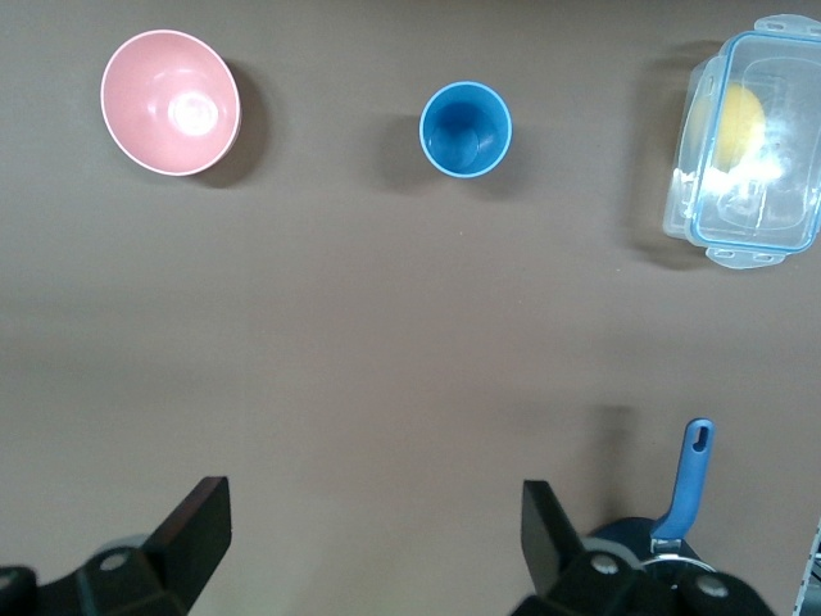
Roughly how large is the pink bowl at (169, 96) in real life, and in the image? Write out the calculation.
Real size ~ 13.5 cm
Opposite edges: (123, 150), (217, 55)
Size in pixels = sqrt((217 - 123)**2 + (150 - 55)**2) = 134 px
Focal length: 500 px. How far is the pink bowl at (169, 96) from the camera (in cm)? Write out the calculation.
Distance from the camera = focal length * real size / size in pixels = 500 * 13.5 / 134 = 50.4 cm
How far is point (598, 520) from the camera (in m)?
0.641
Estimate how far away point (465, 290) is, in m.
0.579
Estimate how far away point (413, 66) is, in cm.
53.2
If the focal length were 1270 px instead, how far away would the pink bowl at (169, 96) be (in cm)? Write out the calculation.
Distance from the camera = focal length * real size / size in pixels = 1270 * 13.5 / 134 = 127.9 cm
